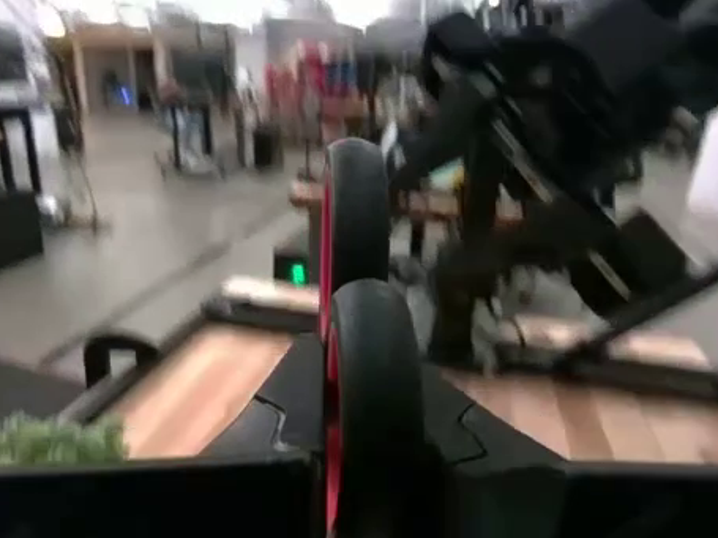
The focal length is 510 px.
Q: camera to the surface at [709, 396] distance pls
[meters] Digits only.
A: 0.654
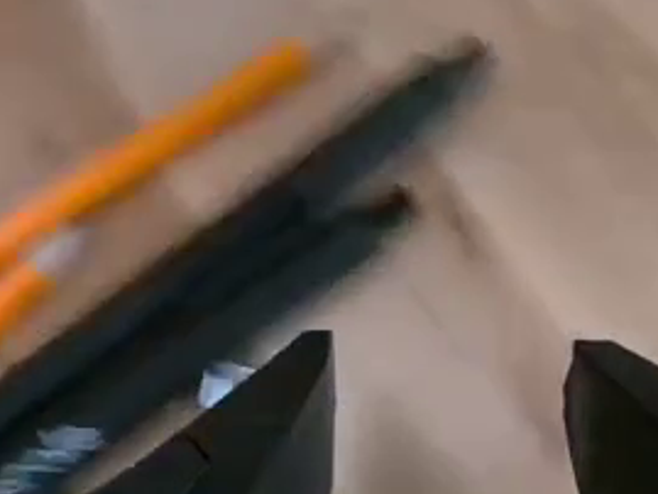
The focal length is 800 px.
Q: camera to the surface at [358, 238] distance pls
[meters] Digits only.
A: 0.136
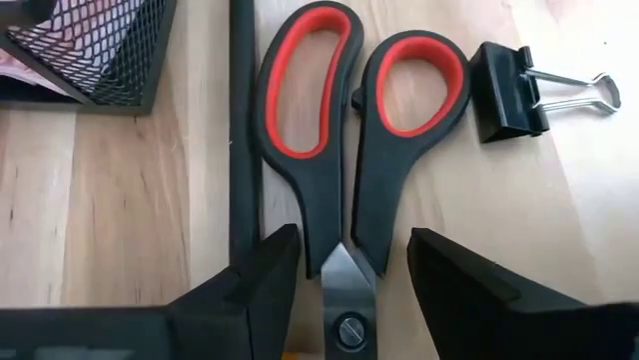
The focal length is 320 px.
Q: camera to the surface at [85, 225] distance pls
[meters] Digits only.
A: 0.107
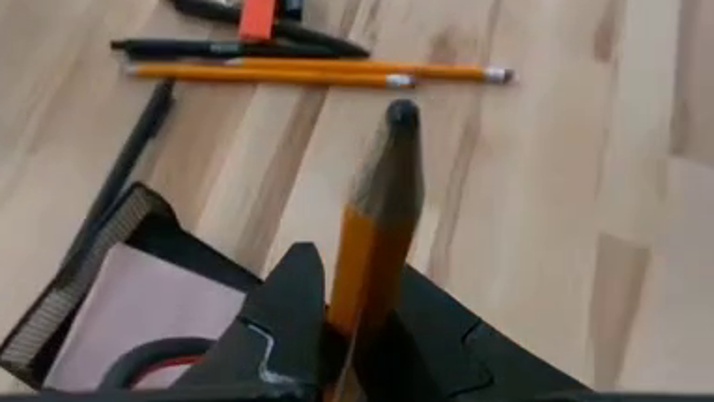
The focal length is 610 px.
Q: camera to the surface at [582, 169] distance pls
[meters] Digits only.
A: 0.391
